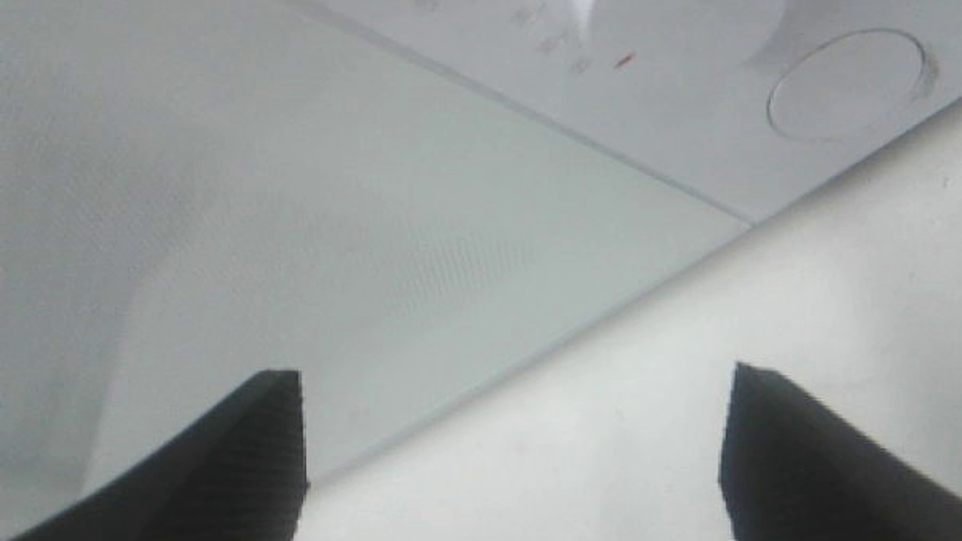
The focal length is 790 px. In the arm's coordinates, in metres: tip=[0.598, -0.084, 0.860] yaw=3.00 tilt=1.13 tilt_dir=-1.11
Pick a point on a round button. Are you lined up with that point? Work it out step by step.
Round button: at (846, 82)
Where the gripper would land if lowered straight down: (895, 505)
Gap right in the picture: about 0.031 m, ignoring height (the point only appears left of the landing spot because of the viewpoint)
Gap up in the picture: about 0.084 m
Picture right, in the arm's axes = (cos(yaw), sin(yaw)) = (cos(3.00), sin(3.00)) = (-0.990, 0.141)
Picture up, in the arm's axes = (-sin(yaw), cos(yaw)) = (-0.141, -0.990)
Move = gap right * picture right + gap up * picture up = 0.031 * (-0.990, 0.141) + 0.084 * (-0.141, -0.990) = (-0.043, -0.079) m
Target = tip + move = (0.598, -0.084) + (-0.043, -0.079) = (0.555, -0.163) m
Length of the move = sqrt((-0.043)^2 + (-0.079)^2) = 0.090 m
Lined up (within 0.02 m)? 0.090 >= 0.02, so no
